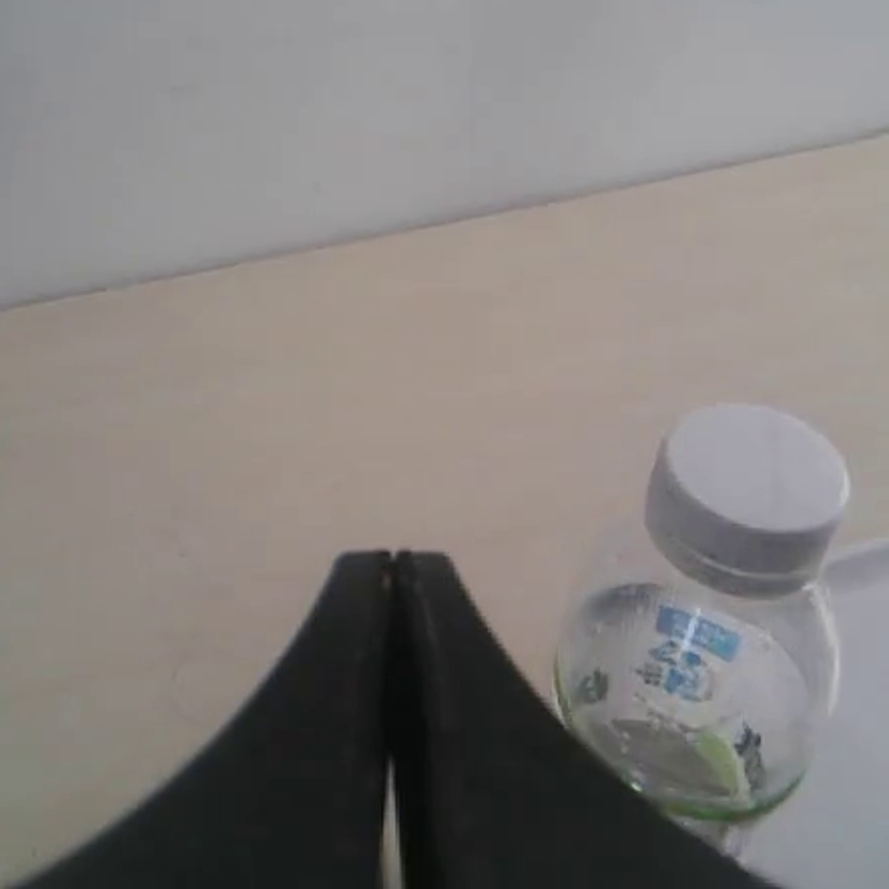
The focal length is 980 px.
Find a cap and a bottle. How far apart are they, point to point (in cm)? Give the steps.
Cap: at (749, 488), depth ≈ 20.9 cm
Bottle: at (697, 653), depth ≈ 25.0 cm
Offset in the image plane ≈ 4.7 cm
Depth offset = 25.0 − 20.9 = 4.1 cm
Total distance = √(offset in the image plane² + depth offset²) = √(4.7² + 4.1²) = 6.2 cm
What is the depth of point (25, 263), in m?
0.624
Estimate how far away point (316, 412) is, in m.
0.563
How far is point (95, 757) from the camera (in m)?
0.403
